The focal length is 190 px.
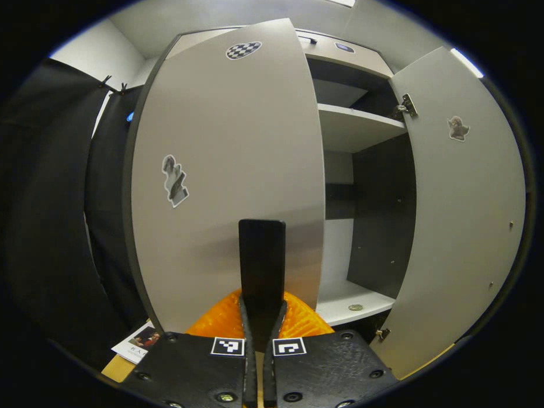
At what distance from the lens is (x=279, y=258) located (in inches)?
4.80

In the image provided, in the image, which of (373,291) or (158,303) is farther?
(373,291)

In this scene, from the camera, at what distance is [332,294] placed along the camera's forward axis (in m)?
0.455

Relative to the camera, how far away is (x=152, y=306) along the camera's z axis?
0.713 ft

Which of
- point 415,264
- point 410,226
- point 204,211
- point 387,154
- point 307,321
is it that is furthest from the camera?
point 387,154

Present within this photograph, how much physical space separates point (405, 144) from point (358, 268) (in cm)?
42.4

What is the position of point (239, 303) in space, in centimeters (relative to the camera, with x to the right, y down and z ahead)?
(-2.2, 7.7, 11.1)

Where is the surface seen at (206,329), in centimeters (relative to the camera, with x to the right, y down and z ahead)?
(-3.4, 7.7, 7.5)

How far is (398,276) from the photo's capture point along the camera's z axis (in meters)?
0.319

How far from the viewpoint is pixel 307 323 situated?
0.278 ft

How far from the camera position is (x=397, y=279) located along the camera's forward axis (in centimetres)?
31.8

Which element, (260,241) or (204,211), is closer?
(260,241)

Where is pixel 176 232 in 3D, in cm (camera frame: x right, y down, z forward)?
(-12.0, 4.1, 21.2)

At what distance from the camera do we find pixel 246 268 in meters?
0.124

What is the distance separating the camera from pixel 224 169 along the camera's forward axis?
208mm

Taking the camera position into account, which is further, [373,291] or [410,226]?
[373,291]

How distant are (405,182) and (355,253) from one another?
32.0 centimetres

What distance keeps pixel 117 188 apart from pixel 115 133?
31.3 centimetres

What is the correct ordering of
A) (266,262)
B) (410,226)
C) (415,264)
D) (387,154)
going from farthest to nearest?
(387,154) → (410,226) → (415,264) → (266,262)

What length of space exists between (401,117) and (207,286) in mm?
487

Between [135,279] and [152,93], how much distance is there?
13.27 inches

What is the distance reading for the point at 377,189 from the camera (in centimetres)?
43.3

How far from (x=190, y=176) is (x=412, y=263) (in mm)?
416
